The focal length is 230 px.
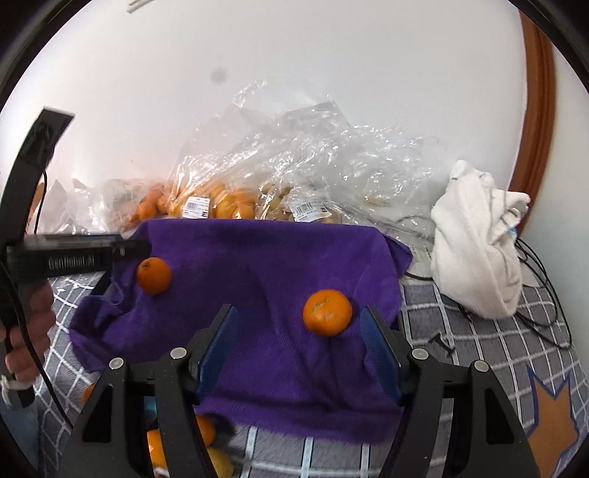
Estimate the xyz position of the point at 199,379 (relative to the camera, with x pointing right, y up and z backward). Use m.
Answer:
(-0.032, -0.042, -0.060)

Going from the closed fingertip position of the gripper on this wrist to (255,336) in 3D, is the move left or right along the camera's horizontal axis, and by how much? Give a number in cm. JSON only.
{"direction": "left", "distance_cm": 4.0}

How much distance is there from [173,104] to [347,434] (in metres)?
0.521

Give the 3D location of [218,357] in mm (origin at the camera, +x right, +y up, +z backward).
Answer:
(-31, -41, -77)

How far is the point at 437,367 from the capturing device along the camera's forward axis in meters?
0.060

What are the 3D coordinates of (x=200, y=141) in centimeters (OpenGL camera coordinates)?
(-16.7, 18.6, -32.7)

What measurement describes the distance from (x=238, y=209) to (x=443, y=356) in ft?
1.048

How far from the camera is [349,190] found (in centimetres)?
31.8

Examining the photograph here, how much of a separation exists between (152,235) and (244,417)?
0.896 feet

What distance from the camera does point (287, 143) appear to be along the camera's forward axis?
1.080ft

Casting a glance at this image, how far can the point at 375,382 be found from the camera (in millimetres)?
141

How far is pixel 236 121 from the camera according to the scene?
1.042 ft

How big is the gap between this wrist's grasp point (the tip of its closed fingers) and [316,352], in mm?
69

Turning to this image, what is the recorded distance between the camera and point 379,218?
31.1 centimetres

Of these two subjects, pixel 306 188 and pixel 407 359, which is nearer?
pixel 407 359

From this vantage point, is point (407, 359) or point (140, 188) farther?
point (140, 188)

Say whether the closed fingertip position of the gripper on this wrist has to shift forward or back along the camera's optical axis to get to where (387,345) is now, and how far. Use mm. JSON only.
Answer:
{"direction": "back", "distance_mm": 53}

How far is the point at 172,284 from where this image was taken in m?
0.235

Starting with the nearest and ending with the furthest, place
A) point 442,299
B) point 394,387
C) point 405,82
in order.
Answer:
point 394,387
point 442,299
point 405,82

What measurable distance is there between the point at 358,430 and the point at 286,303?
13.6 cm

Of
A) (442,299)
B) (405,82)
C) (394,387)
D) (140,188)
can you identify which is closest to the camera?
(394,387)

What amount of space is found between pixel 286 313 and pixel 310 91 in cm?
32.9

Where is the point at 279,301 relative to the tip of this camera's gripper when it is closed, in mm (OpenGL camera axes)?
(-19, -14, -89)

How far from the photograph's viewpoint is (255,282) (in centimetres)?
23.9

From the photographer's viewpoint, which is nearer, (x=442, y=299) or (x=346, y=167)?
(x=442, y=299)

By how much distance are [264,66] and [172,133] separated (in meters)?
0.219

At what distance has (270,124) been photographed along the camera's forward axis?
32.2 cm
